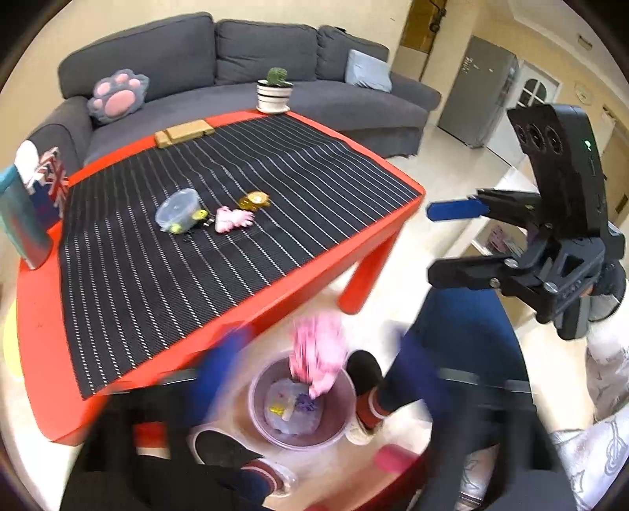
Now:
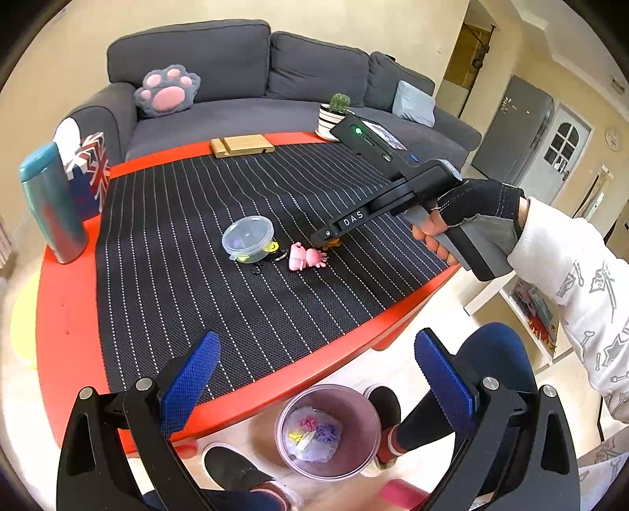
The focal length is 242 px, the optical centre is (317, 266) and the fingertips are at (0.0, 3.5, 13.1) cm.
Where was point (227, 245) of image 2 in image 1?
[159, 220]
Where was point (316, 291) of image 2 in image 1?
[242, 249]
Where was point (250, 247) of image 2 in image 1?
[177, 217]
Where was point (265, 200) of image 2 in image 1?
[198, 176]
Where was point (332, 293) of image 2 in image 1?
[259, 249]
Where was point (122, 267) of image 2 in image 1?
[79, 260]
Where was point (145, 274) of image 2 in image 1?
[97, 262]
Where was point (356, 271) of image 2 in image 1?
[285, 225]
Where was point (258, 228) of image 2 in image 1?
[185, 200]
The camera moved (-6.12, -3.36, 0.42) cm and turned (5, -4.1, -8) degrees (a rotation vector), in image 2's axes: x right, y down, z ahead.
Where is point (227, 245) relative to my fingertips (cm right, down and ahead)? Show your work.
In image 1: (159, 220)
Lens distortion: too large to triangulate
Depth by eye ≈ 25.2 cm
Right of the camera ≈ -9.8 cm
Down from the camera ≈ -2.2 cm
Offset = (right, down, depth) - fingertips = (-9.8, -2.2, 25.2) - (0.0, 3.5, 13.1) = (-9.8, -5.7, 12.1) cm
Would the fingertips close on that exact spot? no
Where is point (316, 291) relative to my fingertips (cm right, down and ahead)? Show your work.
In image 1: (242, 249)
Lens distortion: small
Corrected for the turn = (242, 249) rotated by (-5, 4.1, 8) degrees = (262, 261)
Parallax in x = 262 - 316 = -54 px
Pixels from centre = 262 - 317 = -55 px
Depth = (focal length · move right - pixels from centre · move ahead) / parallax = (242 · (-6.12) - (-55) · 0.42) / (-54) = (-1481.04 - (-23.1)) / (-54) = -1457.94 / (-54) = 27.0 cm
Right of the camera = (x - centre x) · depth / focal length = (316 - 317) · 27.0 / 242 = -0.1 cm
Down from the camera = (y - centre y) · depth / focal length = (291 - 266) · 27.0 / 242 = 2.8 cm
Offset = (right, down, depth) - fingertips = (-0.1, 2.8, 27.0) - (0.0, 3.5, 13.1) = (-0.1, -0.7, 13.9) cm
Would the fingertips close on that exact spot? no
